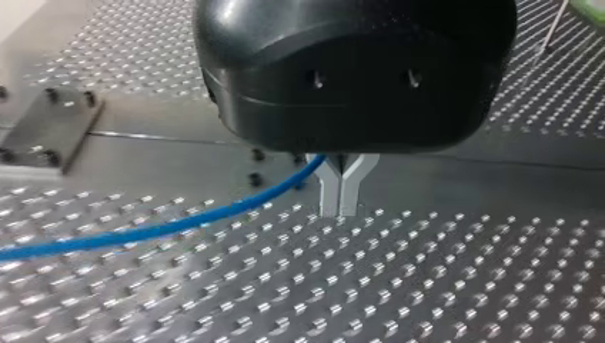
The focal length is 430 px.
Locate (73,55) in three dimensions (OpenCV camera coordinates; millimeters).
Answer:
(-227, -126, 423)

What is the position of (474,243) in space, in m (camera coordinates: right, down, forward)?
(0.114, 0.040, 0.296)

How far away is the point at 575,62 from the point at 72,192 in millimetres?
610

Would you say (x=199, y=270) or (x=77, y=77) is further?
(x=77, y=77)

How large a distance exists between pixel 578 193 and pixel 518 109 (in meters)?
0.131

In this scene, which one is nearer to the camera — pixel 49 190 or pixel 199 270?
pixel 199 270

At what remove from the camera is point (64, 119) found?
335mm

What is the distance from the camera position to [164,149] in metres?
0.331

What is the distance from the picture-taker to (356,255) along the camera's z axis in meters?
0.273

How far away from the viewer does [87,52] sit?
43.0cm

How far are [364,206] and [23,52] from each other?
0.359 metres

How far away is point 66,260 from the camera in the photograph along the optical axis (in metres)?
0.244

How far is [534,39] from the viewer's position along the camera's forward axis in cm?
62.4

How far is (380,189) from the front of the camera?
1.072 feet

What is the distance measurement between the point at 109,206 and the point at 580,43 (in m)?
0.672

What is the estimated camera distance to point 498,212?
32.5 centimetres

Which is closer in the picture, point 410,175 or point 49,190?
point 49,190
